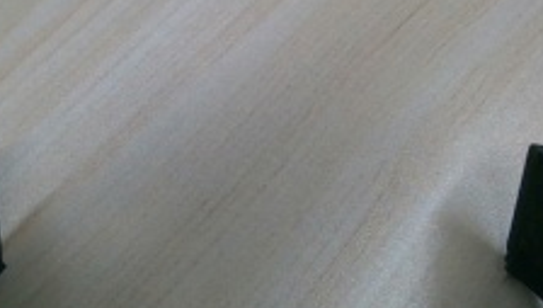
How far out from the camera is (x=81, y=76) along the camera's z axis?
0.109 m

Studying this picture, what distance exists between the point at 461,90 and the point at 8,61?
9.9 centimetres

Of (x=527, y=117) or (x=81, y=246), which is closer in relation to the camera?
(x=81, y=246)

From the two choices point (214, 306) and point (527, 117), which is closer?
point (214, 306)

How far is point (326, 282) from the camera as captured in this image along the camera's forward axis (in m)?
0.097

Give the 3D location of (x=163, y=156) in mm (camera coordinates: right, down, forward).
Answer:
(-22, 0, 103)

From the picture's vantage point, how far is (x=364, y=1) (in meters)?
0.125

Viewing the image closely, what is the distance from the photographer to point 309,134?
10.9cm

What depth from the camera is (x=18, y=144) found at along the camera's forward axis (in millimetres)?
101

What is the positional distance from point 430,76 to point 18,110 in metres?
0.088

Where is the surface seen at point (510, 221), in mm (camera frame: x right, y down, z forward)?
(45, 13, 106)

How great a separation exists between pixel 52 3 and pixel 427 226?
9.4cm

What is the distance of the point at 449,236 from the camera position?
0.340ft

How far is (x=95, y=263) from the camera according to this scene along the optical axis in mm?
93

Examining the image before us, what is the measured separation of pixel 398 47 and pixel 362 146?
2.7 cm

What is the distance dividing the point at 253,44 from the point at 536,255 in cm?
6.7

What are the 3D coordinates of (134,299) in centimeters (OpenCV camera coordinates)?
(-2.4, 2.6, 9.2)

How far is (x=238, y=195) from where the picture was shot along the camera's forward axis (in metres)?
0.102

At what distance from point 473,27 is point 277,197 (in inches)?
2.46

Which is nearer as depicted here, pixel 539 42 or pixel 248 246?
pixel 248 246

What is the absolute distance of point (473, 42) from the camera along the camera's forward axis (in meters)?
0.123
